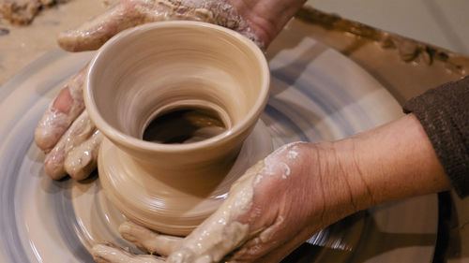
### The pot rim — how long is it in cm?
~12.9 cm

